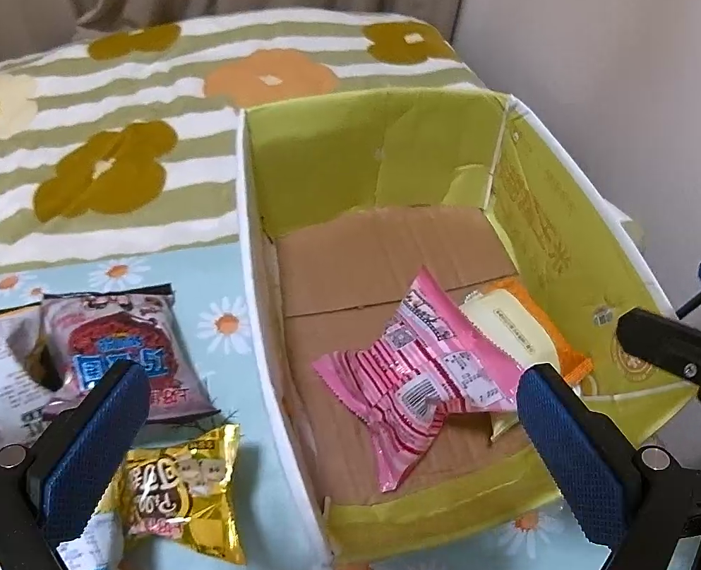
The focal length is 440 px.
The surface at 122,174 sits 69.1 centimeters from the camera.
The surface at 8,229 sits 58.1 centimeters from the camera.
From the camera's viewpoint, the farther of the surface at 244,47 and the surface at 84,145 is the surface at 244,47.
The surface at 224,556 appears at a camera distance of 21.3 centimeters.
